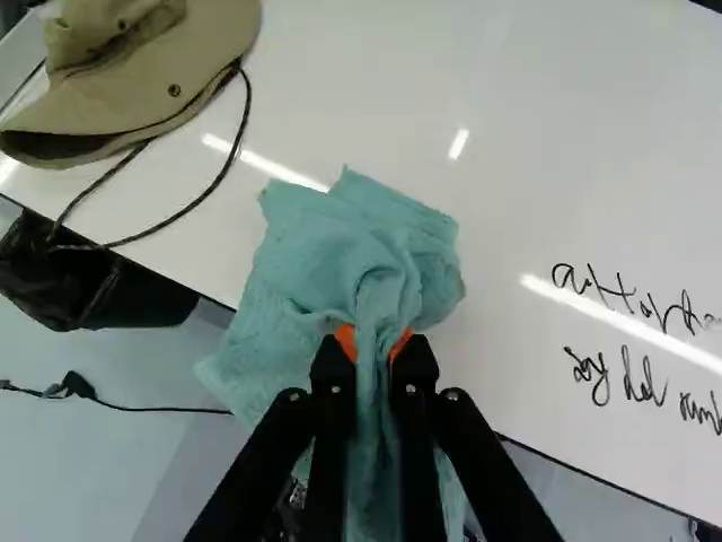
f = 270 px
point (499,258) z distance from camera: 23.2 cm
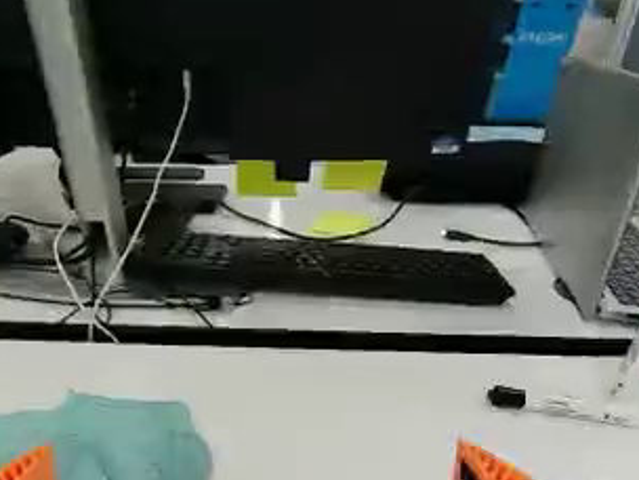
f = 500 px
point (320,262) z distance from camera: 61.2 cm
